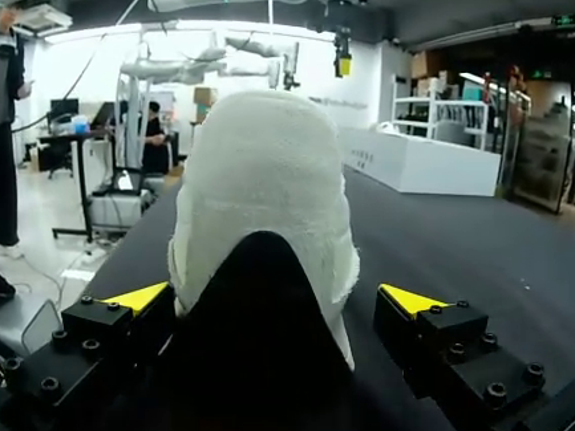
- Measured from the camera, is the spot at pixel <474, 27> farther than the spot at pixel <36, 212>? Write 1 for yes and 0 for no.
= 1
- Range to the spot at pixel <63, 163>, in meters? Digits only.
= 3.26
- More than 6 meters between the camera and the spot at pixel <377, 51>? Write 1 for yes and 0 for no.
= 0
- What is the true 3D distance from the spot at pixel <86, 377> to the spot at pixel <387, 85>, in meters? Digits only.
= 5.36
